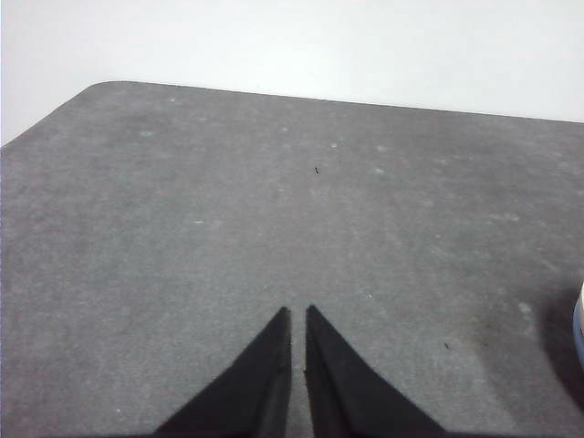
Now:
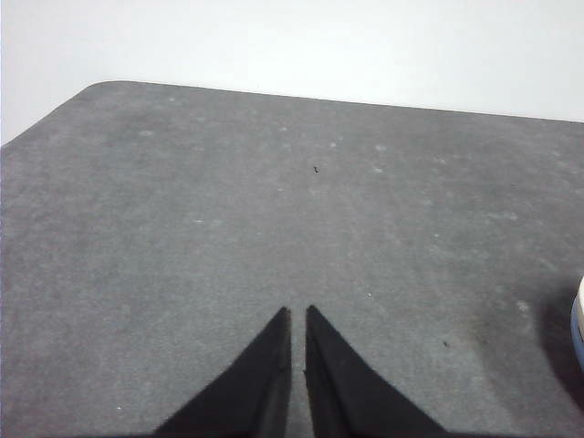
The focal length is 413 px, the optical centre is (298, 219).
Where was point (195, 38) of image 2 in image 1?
[196, 38]
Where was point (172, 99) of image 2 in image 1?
[172, 99]
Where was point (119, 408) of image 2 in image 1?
[118, 410]
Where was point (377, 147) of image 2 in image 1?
[378, 147]
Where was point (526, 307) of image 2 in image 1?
[527, 309]
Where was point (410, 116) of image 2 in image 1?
[410, 116]
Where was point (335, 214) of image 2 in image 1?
[336, 215]
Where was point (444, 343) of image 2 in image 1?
[446, 345]
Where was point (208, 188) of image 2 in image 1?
[208, 189]
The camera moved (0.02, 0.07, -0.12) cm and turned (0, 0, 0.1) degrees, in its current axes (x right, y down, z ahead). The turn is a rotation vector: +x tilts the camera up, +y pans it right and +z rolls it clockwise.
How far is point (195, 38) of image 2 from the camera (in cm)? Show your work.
In image 1: (196, 38)
Lens distortion: small
With the camera's turn undone = (196, 38) rotated by (0, 0, -0.1) degrees = (196, 38)
Disparity in x = 196 - 195 = 1 px, too small to triangulate
Depth ≈ 66.3 cm
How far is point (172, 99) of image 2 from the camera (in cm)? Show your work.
In image 1: (172, 99)
Lens distortion: small
With the camera's turn undone = (172, 99) rotated by (0, 0, -0.1) degrees = (172, 99)
Disparity in x = 172 - 172 = 0 px, too small to triangulate
Depth ≈ 64.5 cm
